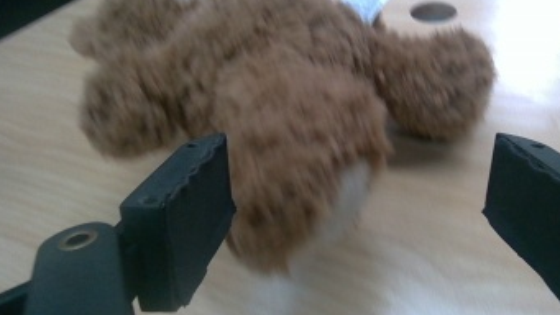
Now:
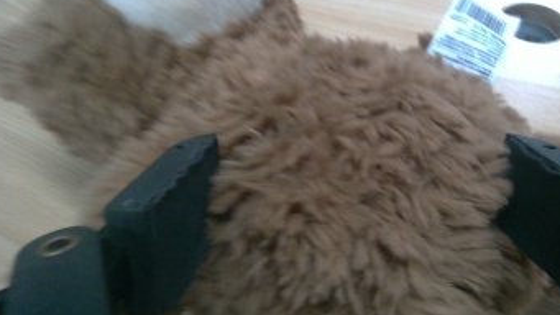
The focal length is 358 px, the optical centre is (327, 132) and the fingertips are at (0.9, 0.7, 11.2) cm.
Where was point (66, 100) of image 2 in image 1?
[120, 35]
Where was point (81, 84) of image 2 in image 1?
[129, 25]
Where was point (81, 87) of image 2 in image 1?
[129, 27]
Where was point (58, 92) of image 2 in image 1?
[116, 31]
